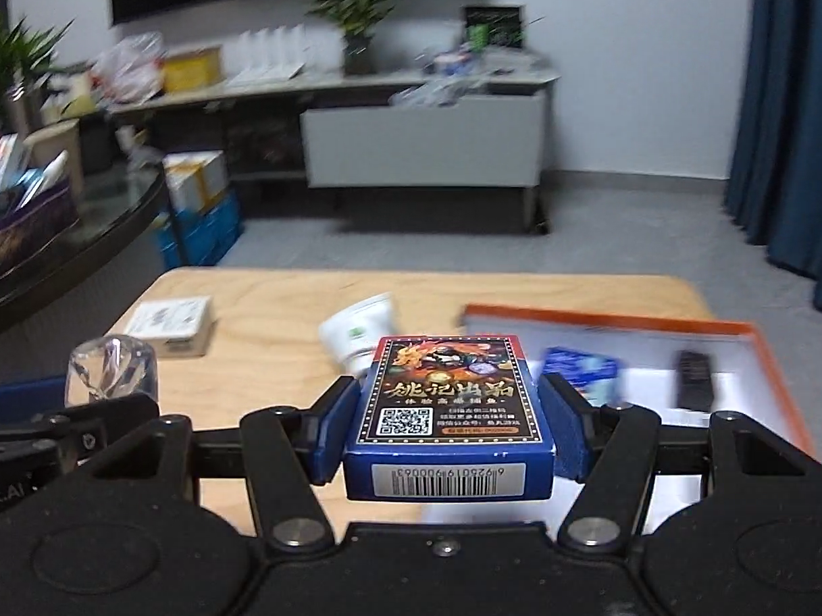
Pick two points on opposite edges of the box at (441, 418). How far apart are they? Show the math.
Real size ~ 4.7 cm
Edges: (355, 418), (544, 418)
Apparent size = 544 - 355 = 189 px
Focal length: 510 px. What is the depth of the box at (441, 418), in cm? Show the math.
Depth = focal length * real size / apparent size = 510 * 4.7 / 189 = 12.7 cm
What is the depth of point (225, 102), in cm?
134.3
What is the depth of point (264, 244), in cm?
144.1
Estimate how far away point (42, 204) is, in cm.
45.4
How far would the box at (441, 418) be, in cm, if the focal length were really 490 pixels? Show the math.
Depth = focal length * real size / apparent size = 490 * 4.7 / 189 = 12.2 cm
